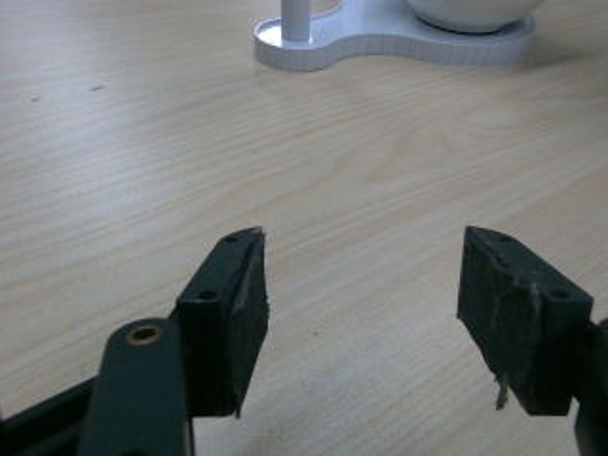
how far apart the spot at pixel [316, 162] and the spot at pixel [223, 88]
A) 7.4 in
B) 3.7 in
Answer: B)
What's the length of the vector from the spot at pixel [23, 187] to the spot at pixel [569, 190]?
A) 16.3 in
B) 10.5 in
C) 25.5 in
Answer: B)
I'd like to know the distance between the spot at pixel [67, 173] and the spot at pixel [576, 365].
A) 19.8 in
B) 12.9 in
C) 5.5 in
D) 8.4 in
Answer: D)
